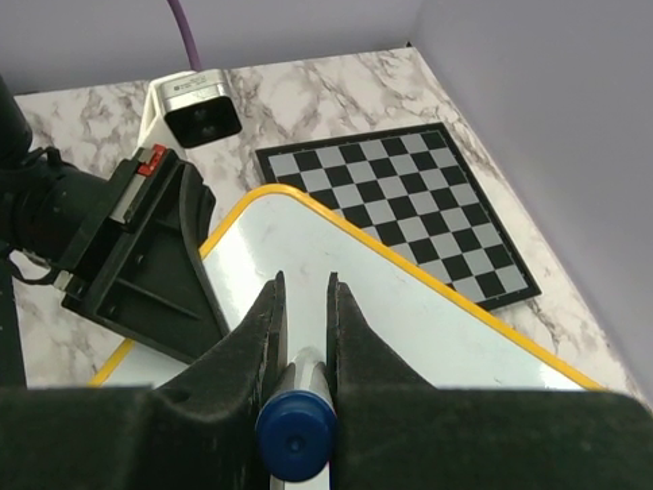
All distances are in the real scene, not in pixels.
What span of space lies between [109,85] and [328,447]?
2.727ft

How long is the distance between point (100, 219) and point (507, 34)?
2.317 feet

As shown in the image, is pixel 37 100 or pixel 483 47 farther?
pixel 483 47

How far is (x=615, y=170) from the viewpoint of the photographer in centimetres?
67.1

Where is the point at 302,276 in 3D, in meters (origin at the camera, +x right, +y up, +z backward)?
(-0.013, -0.017, -0.299)

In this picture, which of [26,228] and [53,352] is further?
[53,352]

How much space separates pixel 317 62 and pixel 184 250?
68.8 cm

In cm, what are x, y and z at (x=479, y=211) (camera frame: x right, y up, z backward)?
(22.7, 5.0, -78.0)

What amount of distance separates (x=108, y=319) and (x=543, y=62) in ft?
2.26

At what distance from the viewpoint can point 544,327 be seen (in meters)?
0.73

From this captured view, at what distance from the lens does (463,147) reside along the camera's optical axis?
2.850 ft

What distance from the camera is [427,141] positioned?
0.83 m

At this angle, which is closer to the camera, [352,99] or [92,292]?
[92,292]

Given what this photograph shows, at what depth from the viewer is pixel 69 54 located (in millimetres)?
761

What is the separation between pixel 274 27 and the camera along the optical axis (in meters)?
0.86

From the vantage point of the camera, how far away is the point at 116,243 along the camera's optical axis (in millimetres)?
284

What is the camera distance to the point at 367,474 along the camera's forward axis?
0.121 ft
